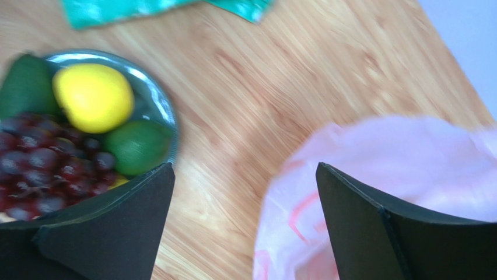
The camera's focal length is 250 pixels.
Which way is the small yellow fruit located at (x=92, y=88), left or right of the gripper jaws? left
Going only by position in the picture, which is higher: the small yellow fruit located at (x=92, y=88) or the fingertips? the small yellow fruit located at (x=92, y=88)
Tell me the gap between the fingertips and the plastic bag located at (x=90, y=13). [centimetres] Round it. 30
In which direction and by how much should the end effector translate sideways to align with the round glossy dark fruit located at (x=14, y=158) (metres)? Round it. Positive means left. 0.19
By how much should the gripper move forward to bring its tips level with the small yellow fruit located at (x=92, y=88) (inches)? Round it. 5
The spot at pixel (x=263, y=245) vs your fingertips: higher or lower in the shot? lower
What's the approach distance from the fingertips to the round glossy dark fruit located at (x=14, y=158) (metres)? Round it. 0.04
